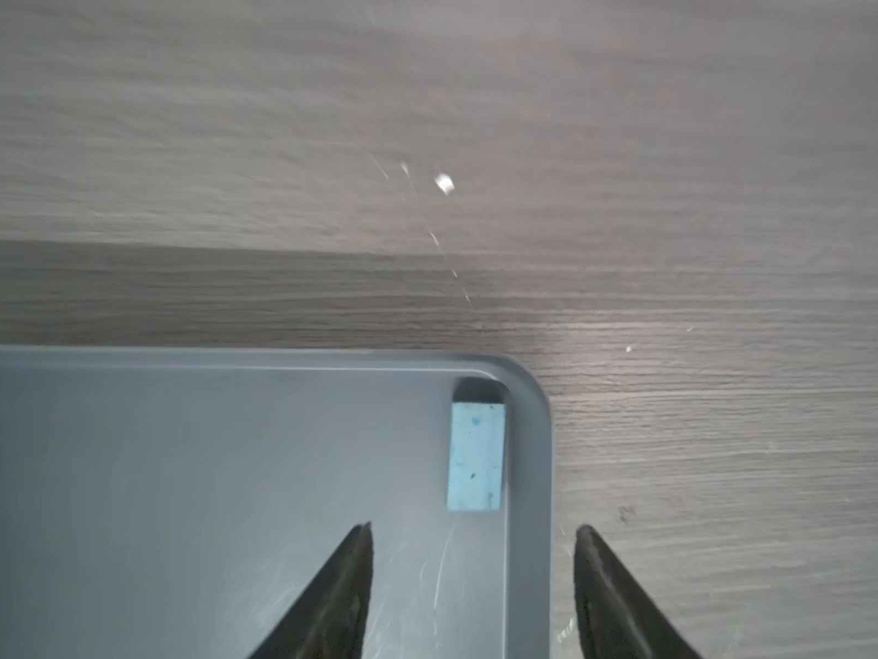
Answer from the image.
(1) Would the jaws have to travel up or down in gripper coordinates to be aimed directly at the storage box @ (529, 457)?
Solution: down
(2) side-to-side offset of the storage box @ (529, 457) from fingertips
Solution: right: 0.02 meters
